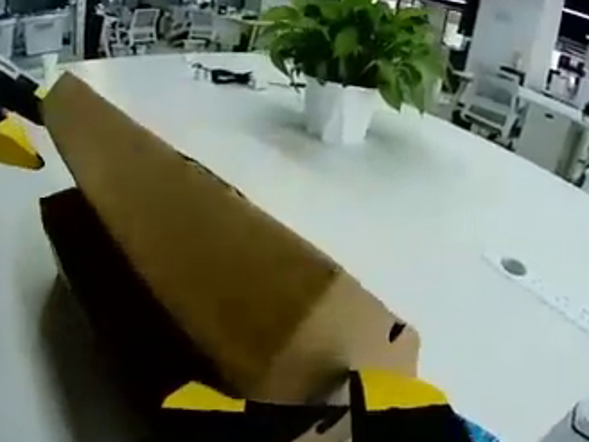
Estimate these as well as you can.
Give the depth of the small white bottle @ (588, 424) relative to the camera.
The depth is 15.3 cm.
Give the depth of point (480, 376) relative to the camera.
The depth is 29.7 cm.
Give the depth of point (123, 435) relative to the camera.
The depth is 21.6 cm.
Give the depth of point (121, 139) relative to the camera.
The depth is 15.6 cm.
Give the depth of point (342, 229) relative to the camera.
The depth is 48.4 cm.
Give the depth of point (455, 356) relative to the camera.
The depth is 31.8 cm.
